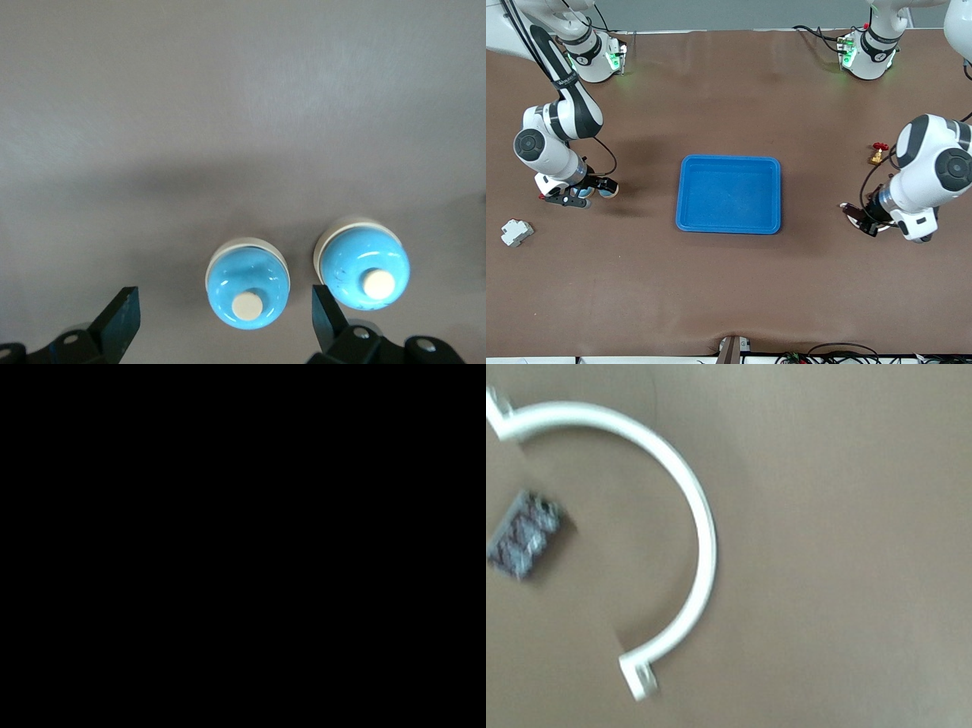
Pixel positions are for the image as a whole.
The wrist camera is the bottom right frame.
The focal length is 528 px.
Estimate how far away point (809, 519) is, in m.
0.331
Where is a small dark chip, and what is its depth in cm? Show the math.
Pixel: (528, 533)
Endpoints: (502, 571), (546, 499)
Span in pixels = √((546 − 502)² + (571 − 499)²) = 84 px
Actual span ≈ 5.0 cm
Depth = focal length × actual span / span in pixels = 528 × 5.0 / 84 = 31.4 cm
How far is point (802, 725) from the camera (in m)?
0.361
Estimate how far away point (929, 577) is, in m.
0.340
